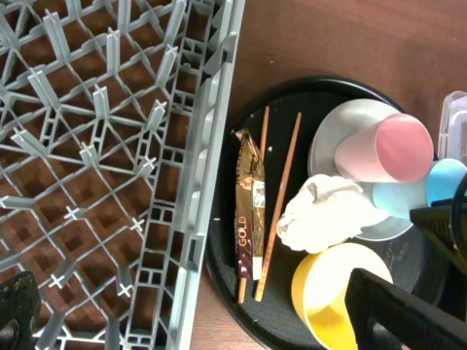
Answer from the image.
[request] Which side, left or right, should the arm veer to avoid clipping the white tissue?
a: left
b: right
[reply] a: left
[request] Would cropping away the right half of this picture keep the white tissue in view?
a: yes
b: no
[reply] b: no
